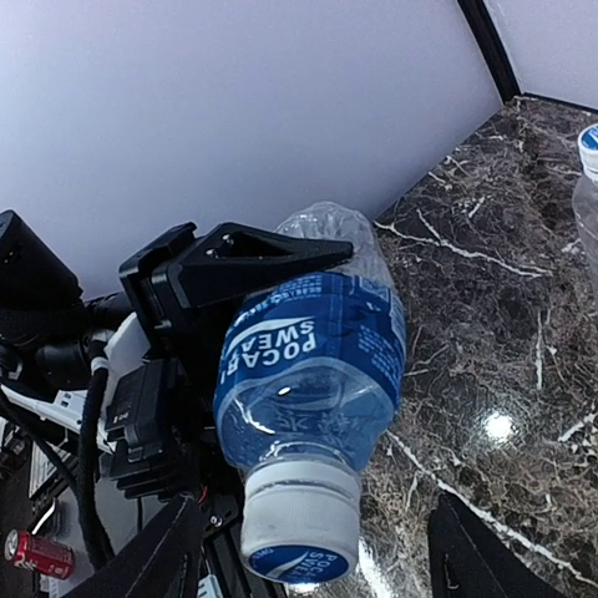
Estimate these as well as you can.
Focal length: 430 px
Q1. What three-part shift, in the hand's frame, reaches the bottle at x=307, y=398? Use a full sentence.
A1. The end effector reaches the bottle at x=307, y=398 with its fingertips after moving 0.3 cm to the left, 1.0 cm up and 3.4 cm forward.

Q2. How would you describe where the glossy blue label at x=284, y=563 is, relative to the fingers, on all three gripper axes? Use a full sentence.
A2. The fingertips will meet the glossy blue label at x=284, y=563 after a gripper-frame move of 0.8 cm to the left, 0.9 cm down and 0.9 cm back.

